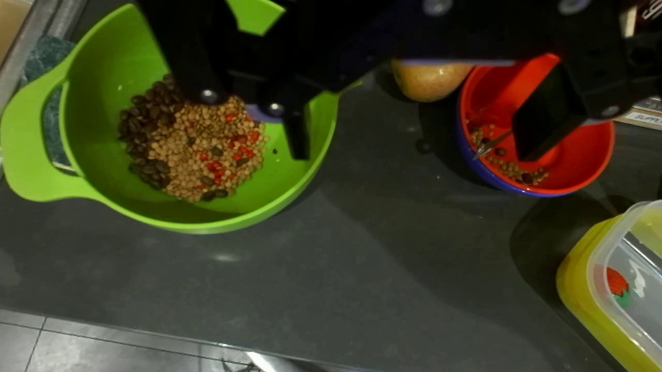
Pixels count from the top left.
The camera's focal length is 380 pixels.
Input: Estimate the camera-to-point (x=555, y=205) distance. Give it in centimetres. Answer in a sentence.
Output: In camera coordinates, point (x=555, y=205) has a depth of 36.9 cm.
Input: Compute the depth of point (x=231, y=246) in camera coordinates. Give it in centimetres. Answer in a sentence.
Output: Relative to the camera, point (x=231, y=246) sits at a depth of 33.8 cm.
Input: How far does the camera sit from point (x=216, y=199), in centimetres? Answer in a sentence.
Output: Measured from the camera, point (x=216, y=199) is 34.3 cm away.
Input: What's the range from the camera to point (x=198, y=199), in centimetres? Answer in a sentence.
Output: The estimated depth of point (x=198, y=199) from the camera is 33.9 cm.
